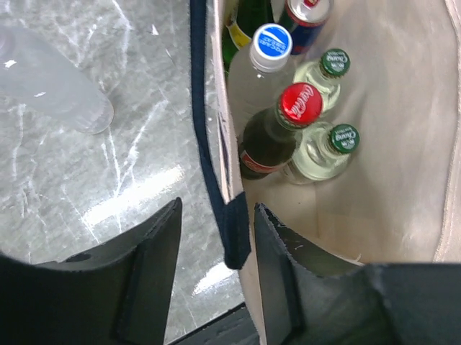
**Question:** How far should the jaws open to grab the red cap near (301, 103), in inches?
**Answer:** 1.0

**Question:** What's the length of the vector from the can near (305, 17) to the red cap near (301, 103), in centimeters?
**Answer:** 18.3

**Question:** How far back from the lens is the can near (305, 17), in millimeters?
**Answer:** 299

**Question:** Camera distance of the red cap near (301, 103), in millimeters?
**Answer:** 171

